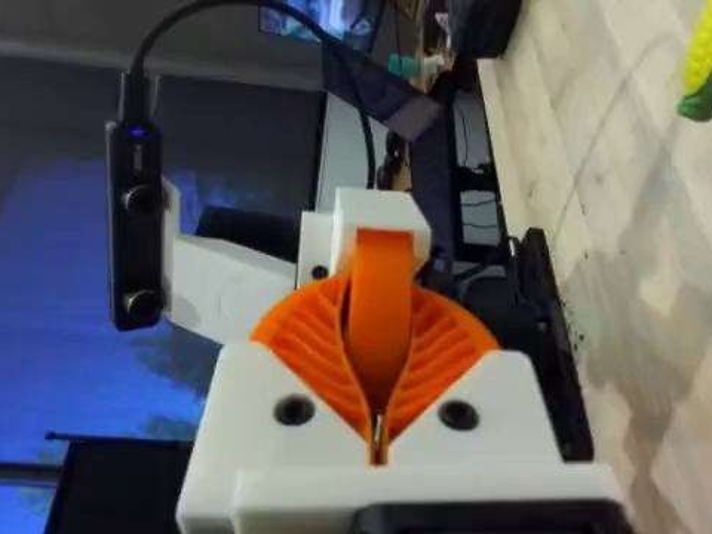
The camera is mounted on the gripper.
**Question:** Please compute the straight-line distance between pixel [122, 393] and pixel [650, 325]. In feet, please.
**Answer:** 7.4 feet

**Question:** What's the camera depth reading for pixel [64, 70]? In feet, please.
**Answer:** 9.5 feet

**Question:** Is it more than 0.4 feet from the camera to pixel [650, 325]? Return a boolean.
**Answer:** true

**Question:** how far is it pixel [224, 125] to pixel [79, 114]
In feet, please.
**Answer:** 2.4 feet

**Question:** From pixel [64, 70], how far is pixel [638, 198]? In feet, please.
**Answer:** 10.7 feet

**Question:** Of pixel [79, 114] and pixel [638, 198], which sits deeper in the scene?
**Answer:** pixel [79, 114]

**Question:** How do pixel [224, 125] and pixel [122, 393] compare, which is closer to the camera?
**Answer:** pixel [122, 393]

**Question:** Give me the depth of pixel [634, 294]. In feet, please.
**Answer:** 1.0 feet

